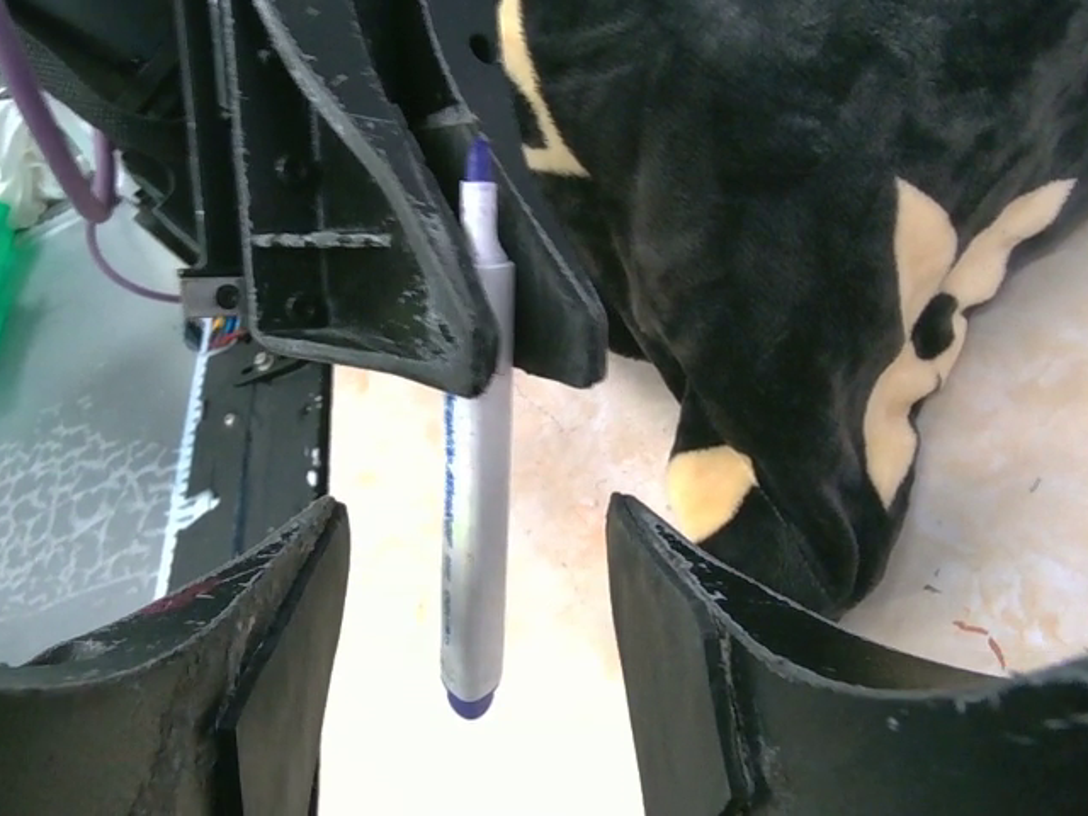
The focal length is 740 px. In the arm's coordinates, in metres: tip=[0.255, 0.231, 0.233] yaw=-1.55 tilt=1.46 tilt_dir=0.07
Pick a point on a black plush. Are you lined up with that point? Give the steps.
Black plush: pixel (760, 136)
Spot straight below the gripper: (479, 514)
Gap right in the picture ≈ 0.077 m
Gap up in the picture ≈ 0.151 m
Picture right, in the arm's axes = (cos(yaw), sin(yaw)) = (cos(-1.55), sin(-1.55)) = (0.021, -1.000)
Picture up, in the arm's axes = (-sin(yaw), cos(yaw)) = (1.000, 0.021)
Move = gap right × picture right + gap up × picture up = 0.077 × (0.021, -1.000) + 0.151 × (1.000, 0.021) = (0.153, -0.074) m
Goal = tip + move = (0.255, 0.231) + (0.153, -0.074) = (0.408, 0.157) m
Length of the move = √(0.153² + (-0.074)²) = 0.170 m
Lined up (within 0.02 m)? 0.170 ≥ 0.02, so no
